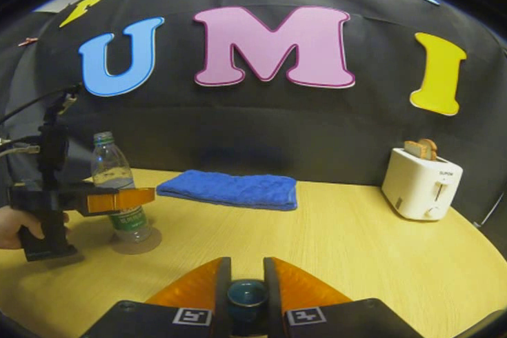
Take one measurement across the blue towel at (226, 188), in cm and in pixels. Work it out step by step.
Physical span ≈ 34.8 cm
Edge pixels: (160, 183), (294, 194)
Span in pixels = √((294 - 160)² + (194 - 183)²) = 134 px
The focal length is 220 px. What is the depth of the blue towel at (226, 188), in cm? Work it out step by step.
Distance = focal length × physical span / span in pixels = 220 × 34.8 / 134 = 57.1 cm
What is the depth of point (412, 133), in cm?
46.2
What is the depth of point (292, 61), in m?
0.447
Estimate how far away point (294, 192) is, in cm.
54.8
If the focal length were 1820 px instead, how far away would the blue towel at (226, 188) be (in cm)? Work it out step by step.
Distance = focal length × physical span / span in pixels = 1820 × 34.8 / 134 = 472.7 cm
